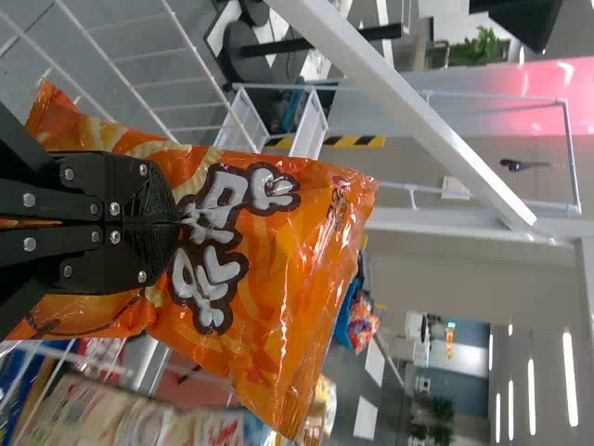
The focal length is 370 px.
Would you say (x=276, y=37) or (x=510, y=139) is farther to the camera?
(x=276, y=37)

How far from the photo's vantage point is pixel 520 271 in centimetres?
146.2

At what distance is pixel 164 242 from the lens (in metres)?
0.154

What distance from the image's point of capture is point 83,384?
269 millimetres

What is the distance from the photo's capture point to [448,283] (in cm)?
171.4

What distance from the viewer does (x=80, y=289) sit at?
0.116m

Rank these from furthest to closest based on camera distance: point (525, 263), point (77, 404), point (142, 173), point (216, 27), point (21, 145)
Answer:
point (216, 27)
point (525, 263)
point (77, 404)
point (142, 173)
point (21, 145)

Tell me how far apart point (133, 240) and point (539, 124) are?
2004mm

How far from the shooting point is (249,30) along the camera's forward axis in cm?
205.6

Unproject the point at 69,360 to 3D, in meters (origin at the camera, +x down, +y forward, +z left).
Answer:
(0.107, 0.277, 0.178)

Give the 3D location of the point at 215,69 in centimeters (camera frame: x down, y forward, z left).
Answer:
(-79.0, 189.4, 44.4)

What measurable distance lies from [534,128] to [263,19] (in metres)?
1.613

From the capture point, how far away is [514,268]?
1.447m

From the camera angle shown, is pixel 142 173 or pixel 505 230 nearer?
pixel 142 173

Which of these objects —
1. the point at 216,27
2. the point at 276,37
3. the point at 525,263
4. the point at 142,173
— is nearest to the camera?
the point at 142,173

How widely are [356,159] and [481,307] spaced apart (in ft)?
3.209

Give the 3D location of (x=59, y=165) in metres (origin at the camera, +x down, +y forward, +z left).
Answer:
(-0.016, 0.108, 0.072)

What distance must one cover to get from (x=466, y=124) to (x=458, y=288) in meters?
0.836

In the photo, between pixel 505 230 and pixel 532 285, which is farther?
pixel 532 285

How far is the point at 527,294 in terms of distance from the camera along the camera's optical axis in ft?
5.223

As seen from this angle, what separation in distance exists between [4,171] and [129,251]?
47 mm

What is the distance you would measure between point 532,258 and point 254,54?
1.670 meters

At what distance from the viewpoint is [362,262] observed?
1543 millimetres
